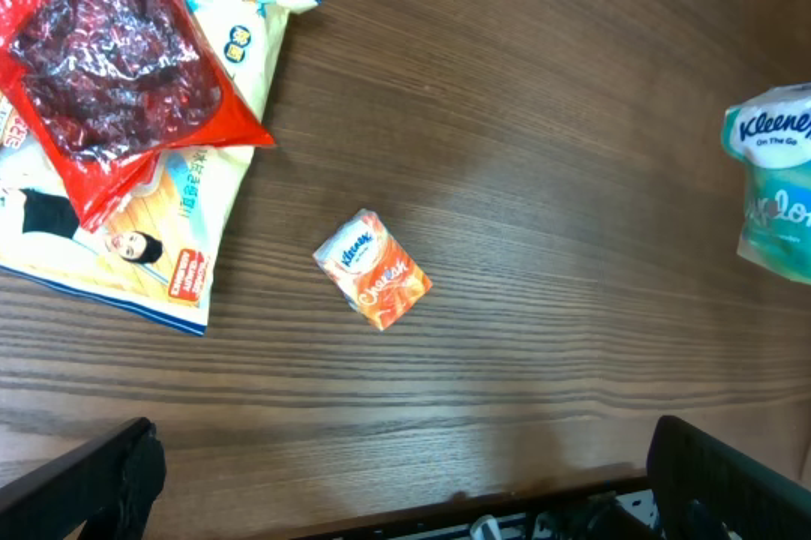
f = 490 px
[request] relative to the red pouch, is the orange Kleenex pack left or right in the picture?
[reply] right
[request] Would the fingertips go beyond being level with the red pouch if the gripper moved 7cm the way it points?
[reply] no
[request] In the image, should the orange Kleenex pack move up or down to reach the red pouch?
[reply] up
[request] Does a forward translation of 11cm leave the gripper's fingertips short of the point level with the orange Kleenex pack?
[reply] yes
